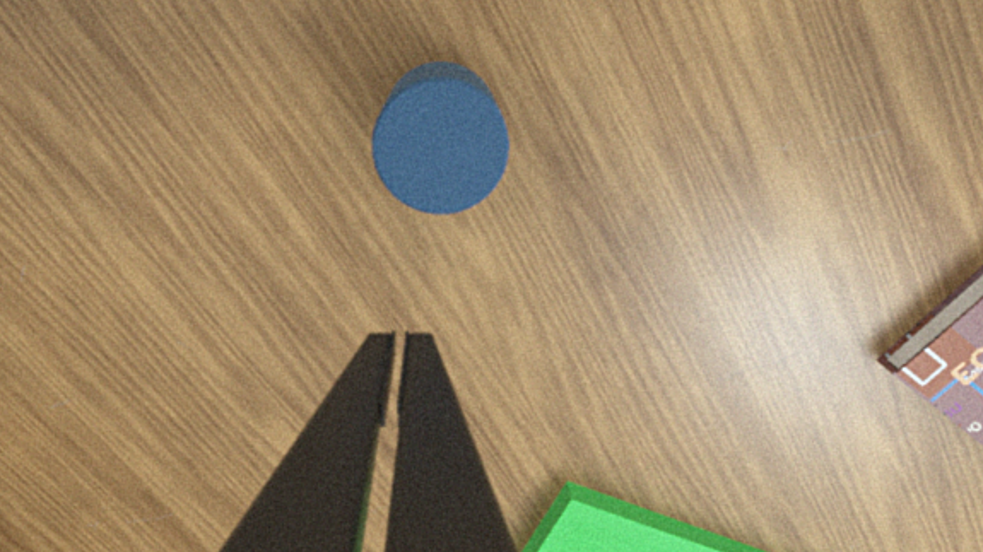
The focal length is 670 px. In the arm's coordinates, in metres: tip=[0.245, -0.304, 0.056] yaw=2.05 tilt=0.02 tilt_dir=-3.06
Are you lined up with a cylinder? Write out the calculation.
Cylinder: pixel (440, 139)
Where the gripper would land: (414, 227)
Gap right in the image ≈ 0.008 m
Gap up in the image ≈ 0.034 m
Image right, in the arm's axes = (cos(yaw), sin(yaw)) = (cos(2.05), sin(2.05)) = (-0.461, 0.887)
Image up, in the arm's axes = (-sin(yaw), cos(yaw)) = (-0.887, -0.461)
Move = gap right * image right + gap up * image up = 0.008 * (-0.461, 0.887) + 0.034 * (-0.887, -0.461) = (-0.034, -0.009) m
Goal = tip + move = (0.245, -0.304) + (-0.034, -0.009) = (0.211, -0.313) m
Length of the move = sqrt((-0.034)^2 + (-0.009)^2) = 0.035 m
Lined up (within 0.02 m)? 0.035 >= 0.02, so no
